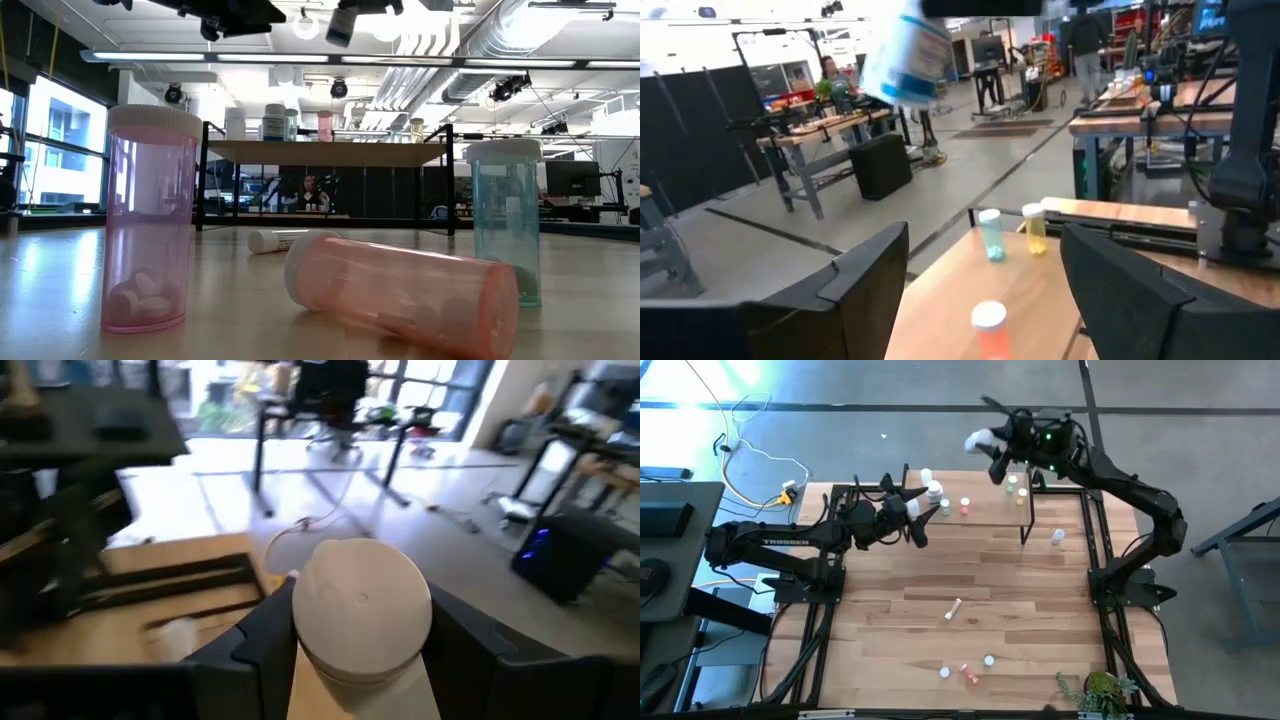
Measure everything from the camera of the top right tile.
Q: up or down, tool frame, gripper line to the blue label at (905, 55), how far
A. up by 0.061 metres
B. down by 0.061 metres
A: A.
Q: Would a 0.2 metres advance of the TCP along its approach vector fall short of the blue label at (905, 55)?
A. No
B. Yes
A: A.
